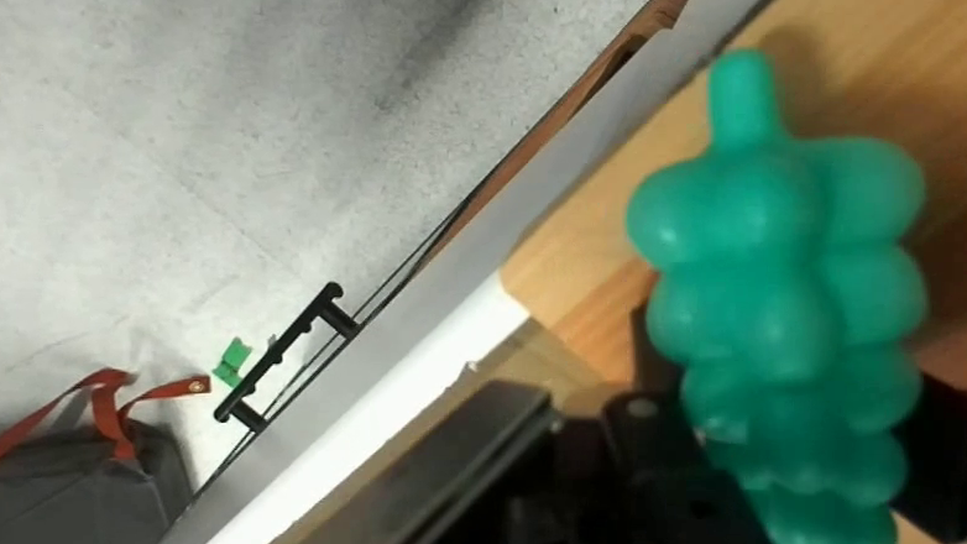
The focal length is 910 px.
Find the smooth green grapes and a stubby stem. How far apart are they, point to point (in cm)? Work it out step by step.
Smooth green grapes: at (784, 309), depth ≈ 12.5 cm
Stubby stem: at (745, 98), depth ≈ 13.4 cm
Offset across the image ≈ 3.1 cm
Depth offset = 13.4 − 12.5 = 0.9 cm
Straight-line distance = √(offset across the image² + depth offset²) = √(3.1² + 0.9²) = 3.2 cm
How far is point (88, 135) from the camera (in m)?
0.960
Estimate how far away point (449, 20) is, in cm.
81.4
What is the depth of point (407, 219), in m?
0.929
